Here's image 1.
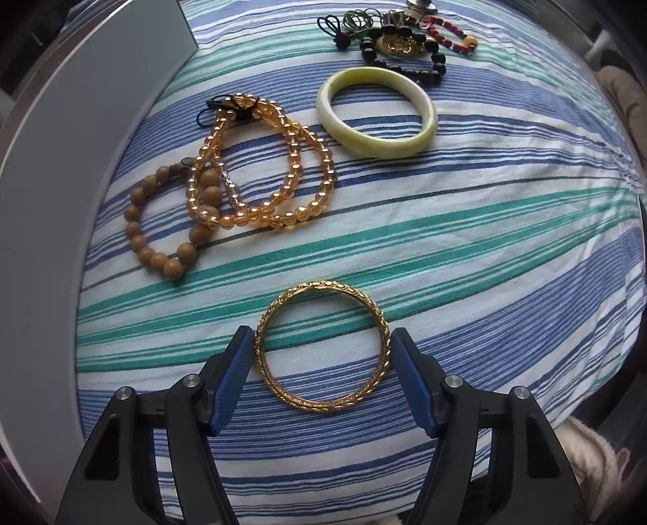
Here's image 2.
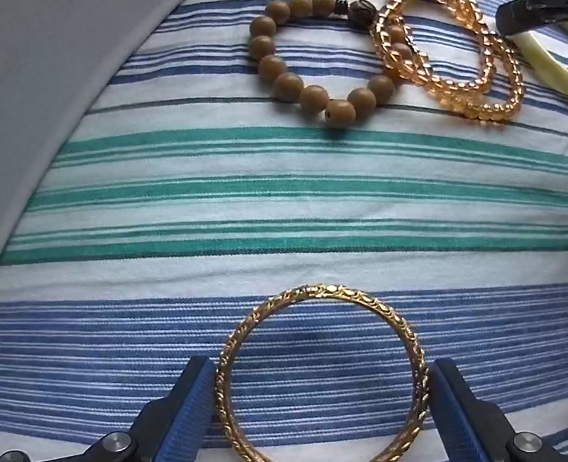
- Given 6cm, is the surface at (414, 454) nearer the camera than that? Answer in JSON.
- {"estimate": false}
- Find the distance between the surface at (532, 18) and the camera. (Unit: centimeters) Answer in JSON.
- {"estimate_cm": 13.6}
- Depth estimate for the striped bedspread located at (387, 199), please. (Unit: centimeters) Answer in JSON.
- {"estimate_cm": 14.1}
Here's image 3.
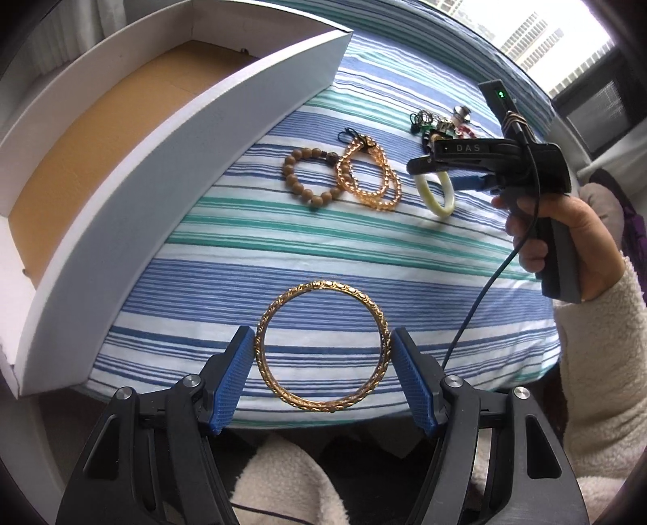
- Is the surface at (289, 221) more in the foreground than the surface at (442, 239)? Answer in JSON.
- {"estimate": true}
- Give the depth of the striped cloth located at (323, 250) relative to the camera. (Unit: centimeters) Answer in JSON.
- {"estimate_cm": 22.6}
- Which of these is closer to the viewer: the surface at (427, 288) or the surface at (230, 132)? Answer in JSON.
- {"estimate": "surface at (230, 132)"}
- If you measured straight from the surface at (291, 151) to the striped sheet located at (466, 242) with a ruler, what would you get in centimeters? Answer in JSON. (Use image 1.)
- {"estimate_cm": 11.0}
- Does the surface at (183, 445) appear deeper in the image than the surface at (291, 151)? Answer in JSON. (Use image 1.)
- {"estimate": false}
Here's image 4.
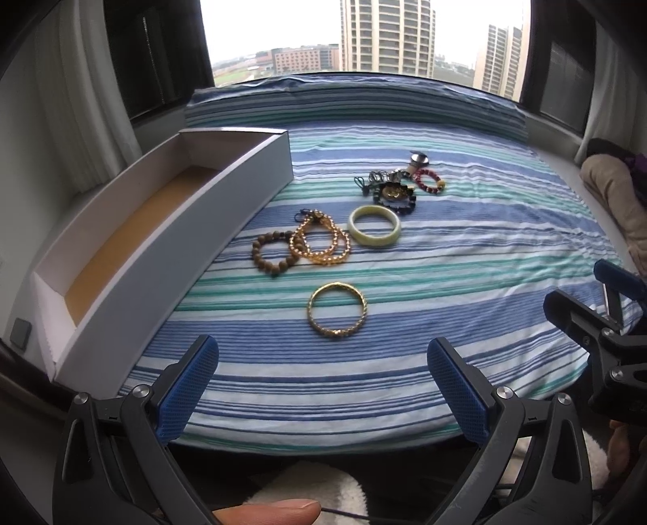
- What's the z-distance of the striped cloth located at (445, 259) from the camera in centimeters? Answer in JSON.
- {"estimate_cm": 30.8}
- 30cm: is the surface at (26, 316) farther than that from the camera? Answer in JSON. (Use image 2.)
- {"estimate": false}
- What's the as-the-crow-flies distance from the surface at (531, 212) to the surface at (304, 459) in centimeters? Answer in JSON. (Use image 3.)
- {"estimate_cm": 35.7}
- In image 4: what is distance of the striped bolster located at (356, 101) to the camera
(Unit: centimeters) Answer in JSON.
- {"estimate_cm": 59.8}
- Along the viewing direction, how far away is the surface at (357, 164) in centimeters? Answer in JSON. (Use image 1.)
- {"estimate_cm": 12.9}
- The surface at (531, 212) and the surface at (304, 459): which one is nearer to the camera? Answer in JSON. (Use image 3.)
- {"estimate": "surface at (531, 212)"}
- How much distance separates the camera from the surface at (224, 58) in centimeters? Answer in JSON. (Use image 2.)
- {"estimate_cm": 15.2}
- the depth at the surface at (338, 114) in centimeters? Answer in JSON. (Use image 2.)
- {"estimate_cm": 14.0}
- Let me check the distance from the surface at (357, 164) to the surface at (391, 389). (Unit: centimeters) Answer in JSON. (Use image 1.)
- {"estimate_cm": 12.3}
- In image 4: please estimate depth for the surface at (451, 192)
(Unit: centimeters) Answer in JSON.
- {"estimate_cm": 40.0}
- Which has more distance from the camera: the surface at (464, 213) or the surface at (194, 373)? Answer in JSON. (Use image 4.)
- {"estimate": "surface at (464, 213)"}
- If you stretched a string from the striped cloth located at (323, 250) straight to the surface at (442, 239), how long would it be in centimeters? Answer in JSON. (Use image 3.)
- {"estimate_cm": 14.7}
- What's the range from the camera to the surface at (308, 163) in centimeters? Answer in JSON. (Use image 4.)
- {"estimate_cm": 47.2}
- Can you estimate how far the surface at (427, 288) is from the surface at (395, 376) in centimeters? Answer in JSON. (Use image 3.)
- {"estimate_cm": 9.7}
